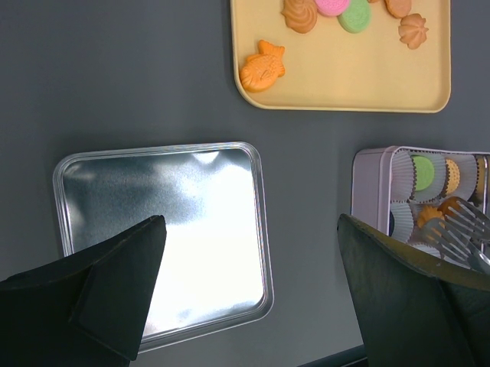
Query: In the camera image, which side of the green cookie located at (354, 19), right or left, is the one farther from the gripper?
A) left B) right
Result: B) right
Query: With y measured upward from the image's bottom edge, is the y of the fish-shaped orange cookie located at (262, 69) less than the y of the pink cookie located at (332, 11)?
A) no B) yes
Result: B) yes
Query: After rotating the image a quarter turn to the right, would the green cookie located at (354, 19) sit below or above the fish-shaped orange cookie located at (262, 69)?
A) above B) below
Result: B) below
